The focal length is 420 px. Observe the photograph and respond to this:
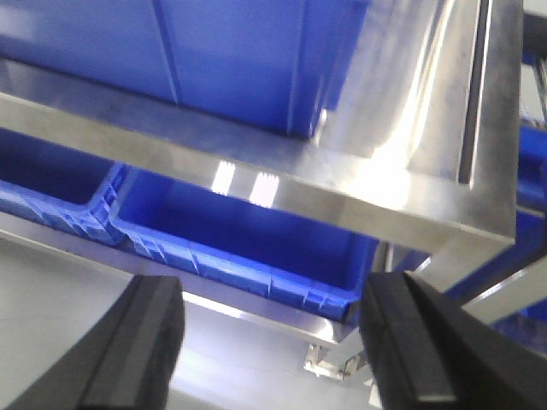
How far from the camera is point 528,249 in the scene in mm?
327

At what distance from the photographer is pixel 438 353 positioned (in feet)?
0.28

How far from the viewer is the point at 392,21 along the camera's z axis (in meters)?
0.45

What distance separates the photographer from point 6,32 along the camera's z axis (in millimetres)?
365

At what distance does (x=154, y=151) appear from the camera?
1.156 feet

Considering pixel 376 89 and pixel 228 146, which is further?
pixel 376 89

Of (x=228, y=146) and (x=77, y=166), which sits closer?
(x=228, y=146)

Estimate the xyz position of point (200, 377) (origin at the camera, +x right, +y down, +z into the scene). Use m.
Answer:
(-0.173, 0.448, 1.020)

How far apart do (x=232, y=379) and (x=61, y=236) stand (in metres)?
0.52

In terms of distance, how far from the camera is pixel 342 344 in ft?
2.32

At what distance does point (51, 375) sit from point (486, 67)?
41.2cm

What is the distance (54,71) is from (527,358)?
1.381ft

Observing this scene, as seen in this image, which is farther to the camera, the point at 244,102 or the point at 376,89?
the point at 376,89

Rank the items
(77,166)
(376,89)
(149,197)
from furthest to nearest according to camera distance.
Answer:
(77,166), (149,197), (376,89)

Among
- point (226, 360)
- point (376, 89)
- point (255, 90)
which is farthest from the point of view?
point (226, 360)

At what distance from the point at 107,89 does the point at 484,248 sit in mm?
327

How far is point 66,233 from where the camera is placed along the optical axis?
0.85 meters

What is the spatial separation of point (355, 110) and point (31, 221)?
2.478ft

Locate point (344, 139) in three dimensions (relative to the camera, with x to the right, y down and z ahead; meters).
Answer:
(0.061, -0.044, 0.362)

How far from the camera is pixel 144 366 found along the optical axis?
81 millimetres

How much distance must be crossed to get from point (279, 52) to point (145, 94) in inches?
5.69

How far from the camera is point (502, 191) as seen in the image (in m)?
0.31

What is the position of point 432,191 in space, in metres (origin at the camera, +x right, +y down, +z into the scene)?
(0.118, 0.000, 0.313)
